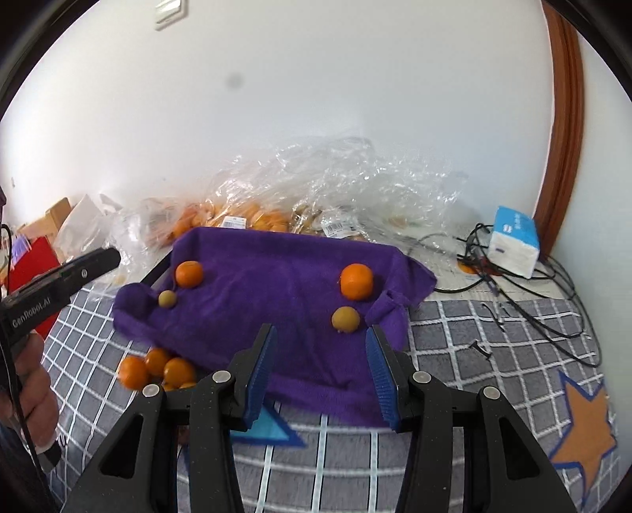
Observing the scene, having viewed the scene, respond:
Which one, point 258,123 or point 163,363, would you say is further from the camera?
point 258,123

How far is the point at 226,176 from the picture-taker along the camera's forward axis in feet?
1.268

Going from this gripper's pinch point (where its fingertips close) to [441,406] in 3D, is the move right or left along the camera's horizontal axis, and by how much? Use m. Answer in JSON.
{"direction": "right", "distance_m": 0.035}

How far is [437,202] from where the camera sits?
34.1 cm

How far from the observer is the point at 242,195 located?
40.1cm

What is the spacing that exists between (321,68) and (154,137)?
392 mm

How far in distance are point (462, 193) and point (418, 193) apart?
0.466 feet

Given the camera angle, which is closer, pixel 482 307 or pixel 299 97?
pixel 482 307

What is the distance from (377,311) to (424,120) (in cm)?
33.8

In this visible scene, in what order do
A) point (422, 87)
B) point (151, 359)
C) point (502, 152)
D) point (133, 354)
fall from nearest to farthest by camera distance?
point (151, 359) < point (133, 354) < point (422, 87) < point (502, 152)

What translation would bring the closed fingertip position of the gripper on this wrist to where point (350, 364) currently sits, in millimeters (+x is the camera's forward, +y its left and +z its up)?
(86, -27, -53)

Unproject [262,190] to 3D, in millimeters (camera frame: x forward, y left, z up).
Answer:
(399, 100, 135)

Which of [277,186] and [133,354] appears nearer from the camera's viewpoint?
[133,354]

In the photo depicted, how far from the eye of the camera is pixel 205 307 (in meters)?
0.273

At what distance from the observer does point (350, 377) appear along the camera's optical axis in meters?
0.203

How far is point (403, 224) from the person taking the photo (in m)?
0.373

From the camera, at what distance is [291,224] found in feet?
1.269

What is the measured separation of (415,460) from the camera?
0.042 metres

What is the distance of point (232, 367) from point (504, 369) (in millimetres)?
255

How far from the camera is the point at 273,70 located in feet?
1.025

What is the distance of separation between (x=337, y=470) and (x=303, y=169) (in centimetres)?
41.1

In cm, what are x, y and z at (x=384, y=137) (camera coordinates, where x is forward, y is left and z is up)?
(36.9, -11.0, 22.8)

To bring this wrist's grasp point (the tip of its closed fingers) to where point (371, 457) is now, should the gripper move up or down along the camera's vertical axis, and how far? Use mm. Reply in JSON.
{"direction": "down", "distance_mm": 113}

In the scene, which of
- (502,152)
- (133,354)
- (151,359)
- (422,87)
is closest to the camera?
(151,359)

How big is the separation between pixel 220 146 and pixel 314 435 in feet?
1.612

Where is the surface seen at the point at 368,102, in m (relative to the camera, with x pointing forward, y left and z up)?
(0.334, -0.080, 0.280)

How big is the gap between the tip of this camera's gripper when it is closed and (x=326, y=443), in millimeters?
110
